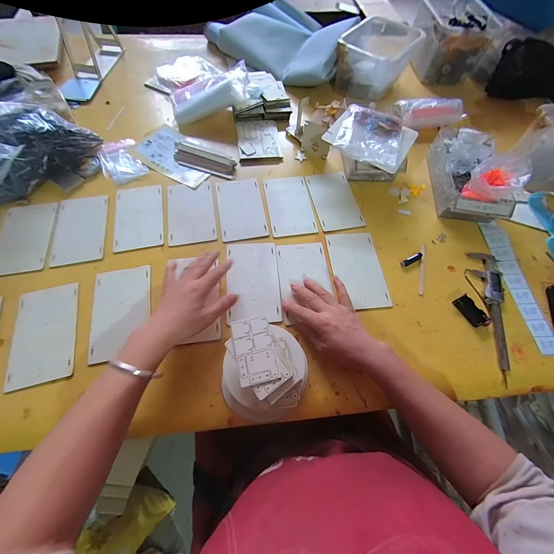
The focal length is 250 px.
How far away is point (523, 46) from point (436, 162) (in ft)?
1.787

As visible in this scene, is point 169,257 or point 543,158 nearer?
point 169,257

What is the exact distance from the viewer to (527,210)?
609mm

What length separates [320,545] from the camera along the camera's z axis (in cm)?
20.0

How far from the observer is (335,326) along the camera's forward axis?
0.387 m

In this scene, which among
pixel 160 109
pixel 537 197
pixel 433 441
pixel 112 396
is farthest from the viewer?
pixel 160 109

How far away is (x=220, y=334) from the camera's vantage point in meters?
0.433

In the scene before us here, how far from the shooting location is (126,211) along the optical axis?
0.544 metres

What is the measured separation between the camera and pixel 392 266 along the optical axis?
0.512 metres

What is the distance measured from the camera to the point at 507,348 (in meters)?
0.452

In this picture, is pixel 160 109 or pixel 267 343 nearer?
pixel 267 343

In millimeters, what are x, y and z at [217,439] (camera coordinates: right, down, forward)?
(-114, 310, 471)

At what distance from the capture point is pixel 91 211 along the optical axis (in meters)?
0.538

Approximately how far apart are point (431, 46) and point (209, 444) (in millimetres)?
1245

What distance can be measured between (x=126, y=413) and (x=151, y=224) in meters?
0.371

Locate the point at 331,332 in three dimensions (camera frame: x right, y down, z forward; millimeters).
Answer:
(83, 86, 382)

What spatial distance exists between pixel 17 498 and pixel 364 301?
49.8 cm

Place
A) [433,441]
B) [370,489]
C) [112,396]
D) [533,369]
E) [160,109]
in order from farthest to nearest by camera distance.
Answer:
[160,109], [533,369], [433,441], [112,396], [370,489]

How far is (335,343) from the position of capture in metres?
0.374

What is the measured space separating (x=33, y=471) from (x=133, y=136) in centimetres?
70.9

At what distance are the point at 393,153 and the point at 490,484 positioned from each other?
0.569 m

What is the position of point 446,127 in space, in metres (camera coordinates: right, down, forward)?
(0.499, -0.441, 0.728)
